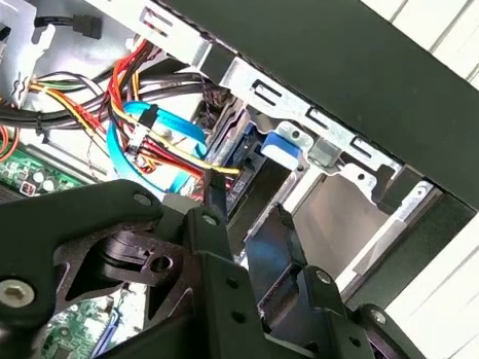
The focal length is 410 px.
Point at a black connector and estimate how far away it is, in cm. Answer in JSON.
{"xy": [84, 25], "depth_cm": 28.9}
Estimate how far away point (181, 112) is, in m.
0.312
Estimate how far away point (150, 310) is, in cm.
12.2
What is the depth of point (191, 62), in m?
0.151
